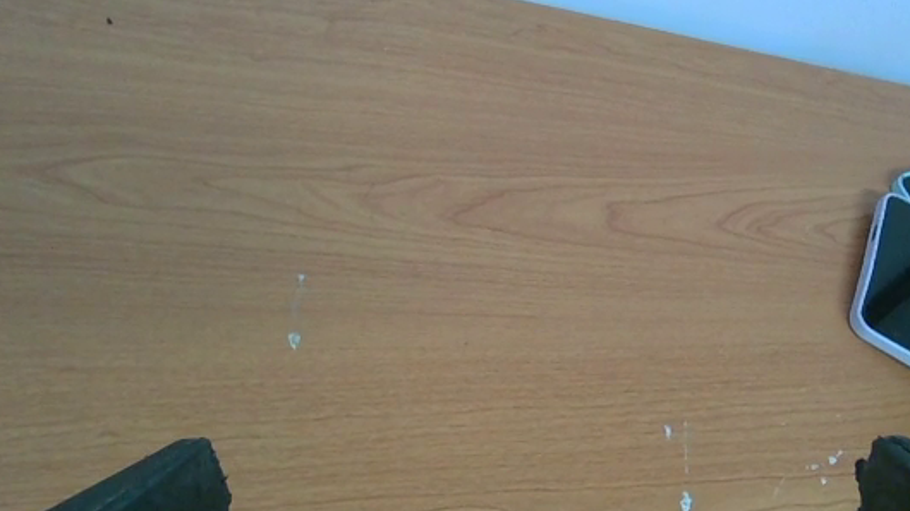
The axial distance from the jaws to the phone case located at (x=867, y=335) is 0.322 m.
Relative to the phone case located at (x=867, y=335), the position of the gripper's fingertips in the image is lower.
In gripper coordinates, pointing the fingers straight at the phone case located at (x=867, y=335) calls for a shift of 0.230 m right and 0.185 m down.
